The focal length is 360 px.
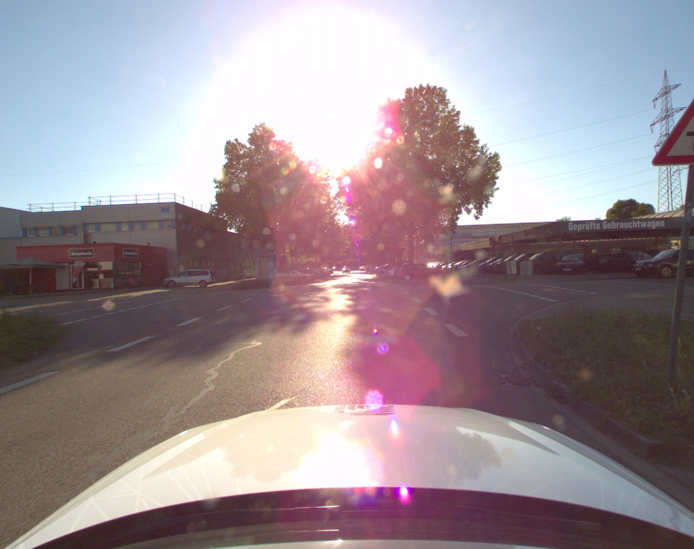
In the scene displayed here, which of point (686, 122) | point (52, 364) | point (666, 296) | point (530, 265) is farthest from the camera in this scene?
point (530, 265)

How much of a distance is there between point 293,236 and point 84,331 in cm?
3577

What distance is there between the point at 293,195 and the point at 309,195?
5103mm

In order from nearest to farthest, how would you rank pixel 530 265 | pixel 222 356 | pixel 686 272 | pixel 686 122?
pixel 686 122
pixel 222 356
pixel 686 272
pixel 530 265

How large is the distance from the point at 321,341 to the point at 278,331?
160 centimetres

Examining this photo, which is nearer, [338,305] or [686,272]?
[338,305]

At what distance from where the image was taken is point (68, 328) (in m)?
11.4

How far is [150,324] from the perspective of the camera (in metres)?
11.4

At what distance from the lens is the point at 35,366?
690 centimetres

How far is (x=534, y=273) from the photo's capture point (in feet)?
88.7

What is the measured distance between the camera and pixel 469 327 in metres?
8.59

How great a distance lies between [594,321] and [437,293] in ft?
33.0

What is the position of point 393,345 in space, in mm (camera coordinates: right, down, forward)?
(913, 1352, 7018)

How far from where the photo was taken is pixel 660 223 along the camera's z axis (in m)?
27.7

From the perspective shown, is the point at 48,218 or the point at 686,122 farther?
the point at 48,218

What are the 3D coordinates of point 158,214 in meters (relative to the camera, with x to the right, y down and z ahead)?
(-19.66, -6.21, 38.65)

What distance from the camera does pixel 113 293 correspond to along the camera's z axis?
30.2m

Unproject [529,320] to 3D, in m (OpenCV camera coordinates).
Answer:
(4.34, 1.07, 8.51)

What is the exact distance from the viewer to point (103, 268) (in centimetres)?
3520

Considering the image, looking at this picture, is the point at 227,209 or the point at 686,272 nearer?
the point at 686,272

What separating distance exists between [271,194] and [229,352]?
41690 millimetres

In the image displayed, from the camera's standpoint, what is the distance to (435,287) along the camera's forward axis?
20.7m

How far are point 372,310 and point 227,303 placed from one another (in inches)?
292
